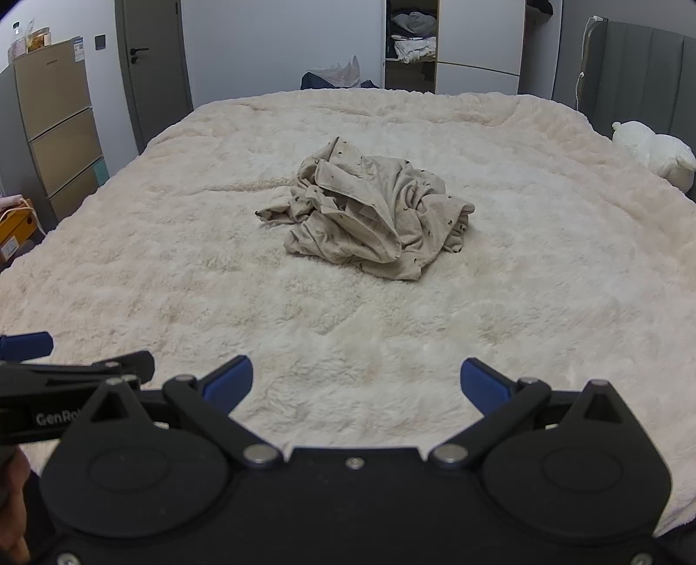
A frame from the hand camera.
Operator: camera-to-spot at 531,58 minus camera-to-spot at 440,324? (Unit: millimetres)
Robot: About 1218 mm
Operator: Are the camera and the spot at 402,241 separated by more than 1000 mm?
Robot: No
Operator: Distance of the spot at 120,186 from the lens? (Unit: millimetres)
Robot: About 688 mm
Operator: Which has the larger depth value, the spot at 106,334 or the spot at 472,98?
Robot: The spot at 472,98
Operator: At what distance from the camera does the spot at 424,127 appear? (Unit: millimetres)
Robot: About 1022 mm
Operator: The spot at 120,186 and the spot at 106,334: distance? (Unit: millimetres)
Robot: About 562 mm
